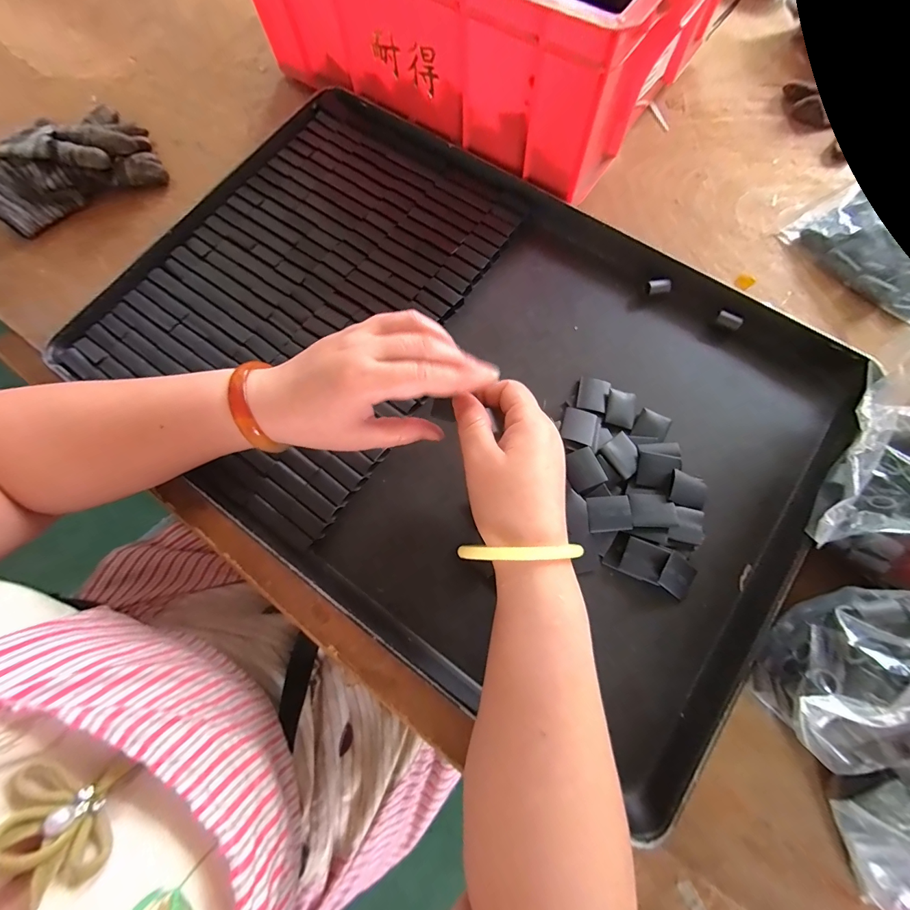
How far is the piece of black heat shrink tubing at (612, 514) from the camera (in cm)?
30.3
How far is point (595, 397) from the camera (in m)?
0.34
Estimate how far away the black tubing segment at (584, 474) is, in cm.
30.7
